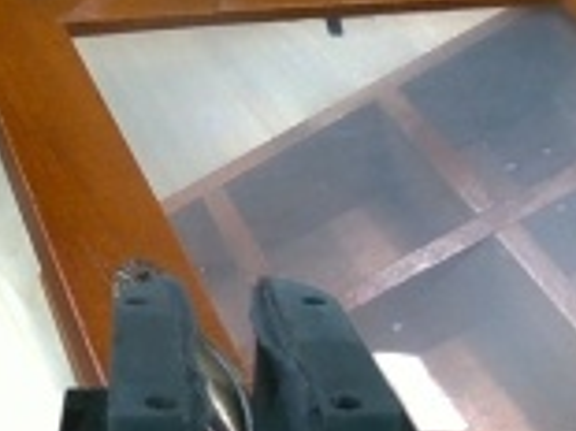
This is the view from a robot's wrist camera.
Prompt: Quick one: depth of the spot at pixel [31, 328] (cm)?
Response: 32.0 centimetres

Prompt: Quick one: depth of the spot at pixel [46, 399] (cm)?
Response: 29.8 centimetres

Prompt: Quick one: depth of the spot at pixel [406, 250] (cm)?
Response: 20.3 centimetres

Prompt: Quick one: depth of the spot at pixel [79, 247] (cm)?
Response: 15.8 centimetres

Prompt: Quick one: depth of the spot at pixel [410, 306] (cm)?
Response: 19.0 centimetres

Prompt: Quick one: depth of the spot at pixel [9, 332] (cm)?
Response: 32.1 centimetres

Prompt: Let me check the distance from the spot at pixel [31, 328] to the spot at pixel [410, 306]. (in cm)
Response: 18.7 centimetres

